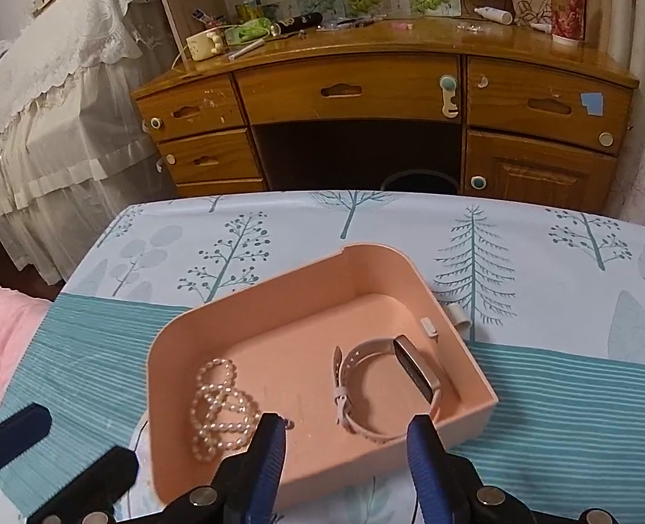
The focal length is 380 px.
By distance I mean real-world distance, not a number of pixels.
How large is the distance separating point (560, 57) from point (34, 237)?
199.4cm

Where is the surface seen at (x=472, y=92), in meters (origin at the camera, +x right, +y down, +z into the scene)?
(0.277, -0.342, 0.629)

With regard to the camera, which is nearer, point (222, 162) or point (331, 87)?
point (331, 87)

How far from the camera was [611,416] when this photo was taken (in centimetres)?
16.4

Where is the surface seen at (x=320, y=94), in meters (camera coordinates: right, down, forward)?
(-0.010, -0.366, 0.752)

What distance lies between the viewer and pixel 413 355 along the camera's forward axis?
19.9 cm

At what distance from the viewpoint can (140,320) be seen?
1.004 ft

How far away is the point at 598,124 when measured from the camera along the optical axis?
55.0 cm

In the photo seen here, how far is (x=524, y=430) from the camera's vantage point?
0.175 m

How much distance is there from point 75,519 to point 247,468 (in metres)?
0.063

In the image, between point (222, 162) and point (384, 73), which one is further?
point (222, 162)

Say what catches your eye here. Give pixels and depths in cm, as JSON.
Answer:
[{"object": "tray", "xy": [182, 343], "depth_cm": 23.8}]

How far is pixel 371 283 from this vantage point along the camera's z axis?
26.0 centimetres

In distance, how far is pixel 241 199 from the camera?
16.01 inches

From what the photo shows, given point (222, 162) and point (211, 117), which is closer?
point (211, 117)

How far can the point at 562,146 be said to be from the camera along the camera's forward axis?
0.620 m

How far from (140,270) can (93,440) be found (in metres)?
0.184

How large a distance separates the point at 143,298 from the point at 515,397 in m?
0.322
